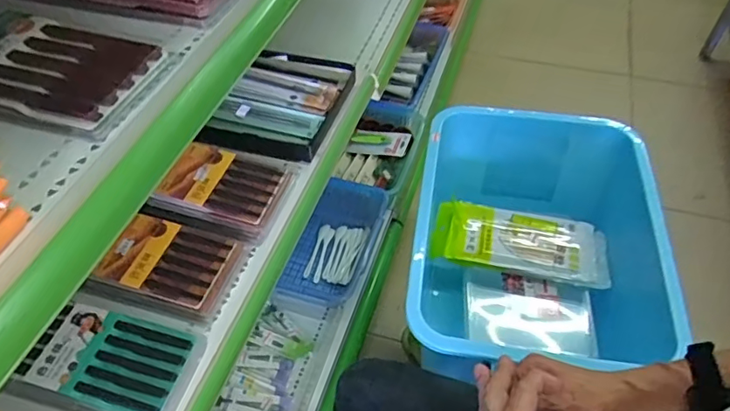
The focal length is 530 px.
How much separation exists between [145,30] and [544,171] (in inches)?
31.64

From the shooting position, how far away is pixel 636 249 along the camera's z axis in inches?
40.29

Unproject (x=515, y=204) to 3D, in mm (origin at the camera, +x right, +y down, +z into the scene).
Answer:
(323, -3, 1128)

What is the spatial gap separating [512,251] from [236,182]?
19.62 inches

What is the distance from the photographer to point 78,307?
0.63 metres

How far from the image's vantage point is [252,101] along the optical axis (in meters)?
0.88

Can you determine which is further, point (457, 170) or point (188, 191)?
point (457, 170)

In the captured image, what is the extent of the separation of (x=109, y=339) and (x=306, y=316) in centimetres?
51.0

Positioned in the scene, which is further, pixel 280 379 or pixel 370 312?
pixel 370 312

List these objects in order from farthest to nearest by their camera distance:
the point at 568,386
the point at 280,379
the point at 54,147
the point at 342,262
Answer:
the point at 342,262, the point at 280,379, the point at 568,386, the point at 54,147

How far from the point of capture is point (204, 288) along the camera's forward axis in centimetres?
65.9

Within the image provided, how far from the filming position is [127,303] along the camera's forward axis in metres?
0.67

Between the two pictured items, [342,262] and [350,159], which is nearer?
[342,262]

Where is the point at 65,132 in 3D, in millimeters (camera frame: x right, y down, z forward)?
(-229, -56, 402)

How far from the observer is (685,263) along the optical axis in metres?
1.54

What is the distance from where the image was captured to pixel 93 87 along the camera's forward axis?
42.1 centimetres

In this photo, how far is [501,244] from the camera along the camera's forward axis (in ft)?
3.09

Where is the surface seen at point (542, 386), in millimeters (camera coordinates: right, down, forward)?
(153, 155, 452)

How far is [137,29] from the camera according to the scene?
20.10 inches

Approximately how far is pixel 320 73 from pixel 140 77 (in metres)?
0.54

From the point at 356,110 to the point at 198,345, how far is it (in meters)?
0.52

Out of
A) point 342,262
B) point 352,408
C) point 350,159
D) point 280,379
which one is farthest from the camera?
point 350,159

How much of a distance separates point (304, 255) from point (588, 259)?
0.58 m
